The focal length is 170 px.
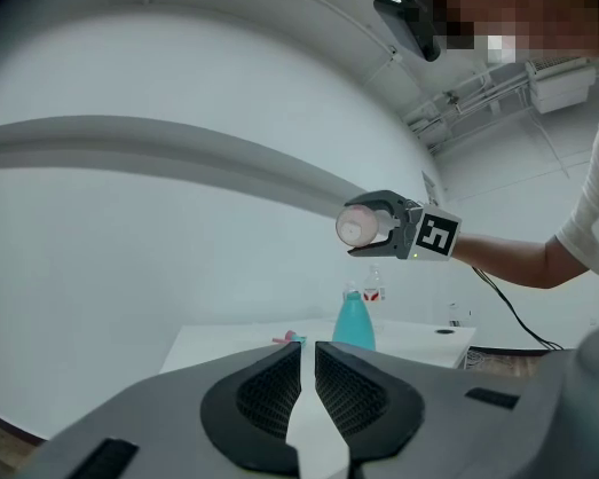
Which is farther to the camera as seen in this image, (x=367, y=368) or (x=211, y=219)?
(x=211, y=219)

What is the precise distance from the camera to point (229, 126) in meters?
0.636

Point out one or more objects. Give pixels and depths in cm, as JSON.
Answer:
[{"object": "teal narrow-necked bottle", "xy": [353, 321], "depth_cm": 23.1}]

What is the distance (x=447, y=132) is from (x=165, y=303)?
10.847 feet

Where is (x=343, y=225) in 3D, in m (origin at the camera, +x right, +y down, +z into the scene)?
(0.079, -0.027, 0.309)

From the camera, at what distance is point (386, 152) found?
4.123ft

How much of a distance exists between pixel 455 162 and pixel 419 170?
103.8cm

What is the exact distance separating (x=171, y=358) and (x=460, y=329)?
0.799 metres

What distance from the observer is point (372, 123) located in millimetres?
1278

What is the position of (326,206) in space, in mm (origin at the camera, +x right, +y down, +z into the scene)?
(159, -192, 995)

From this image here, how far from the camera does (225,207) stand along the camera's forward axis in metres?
0.710

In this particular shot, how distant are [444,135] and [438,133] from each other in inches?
5.45

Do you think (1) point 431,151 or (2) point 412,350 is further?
(1) point 431,151

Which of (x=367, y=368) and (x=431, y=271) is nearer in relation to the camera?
(x=367, y=368)

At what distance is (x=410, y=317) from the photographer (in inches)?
47.05

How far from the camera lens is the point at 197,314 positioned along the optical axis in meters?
0.554

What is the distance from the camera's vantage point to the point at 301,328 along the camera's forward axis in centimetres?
57.5

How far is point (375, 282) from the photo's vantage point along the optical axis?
0.494 metres
